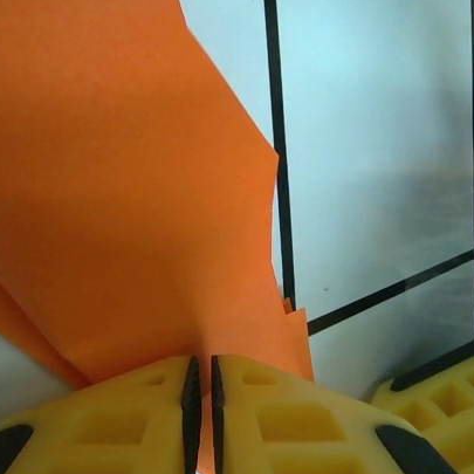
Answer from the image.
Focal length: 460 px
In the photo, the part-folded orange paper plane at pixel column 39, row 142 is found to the left of the gripper.
